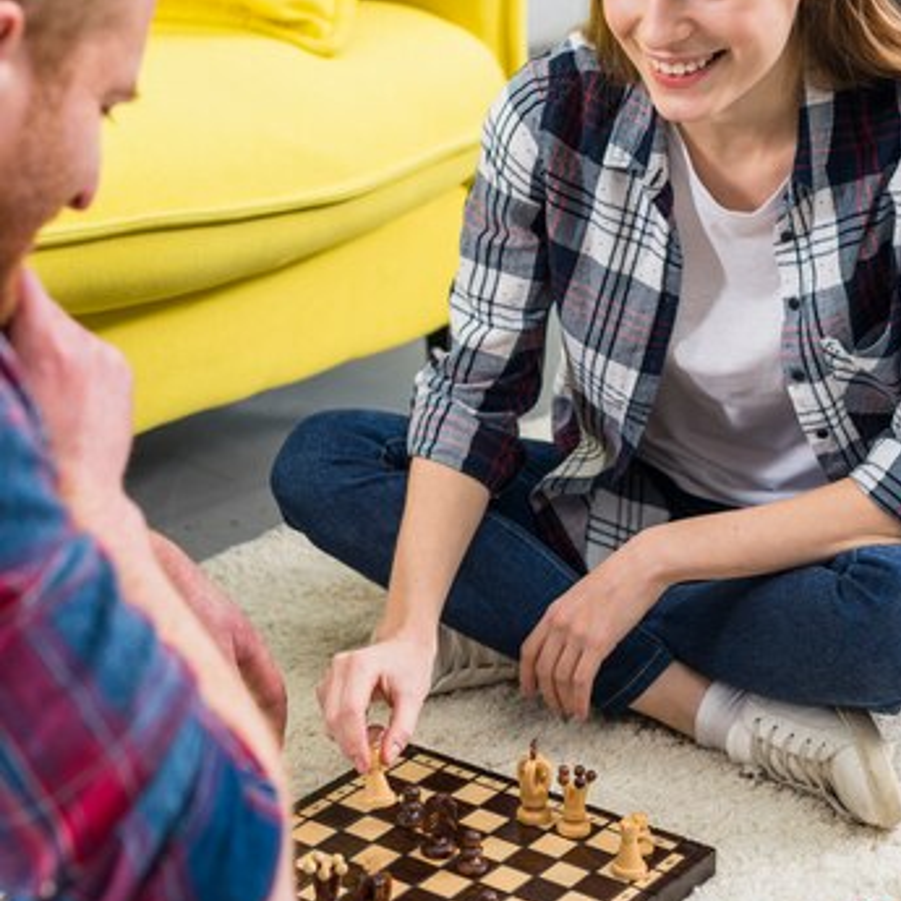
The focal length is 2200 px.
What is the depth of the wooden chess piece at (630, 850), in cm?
160.4
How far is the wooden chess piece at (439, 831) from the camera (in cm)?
164.8
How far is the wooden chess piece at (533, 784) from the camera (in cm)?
167.7
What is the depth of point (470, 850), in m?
1.602
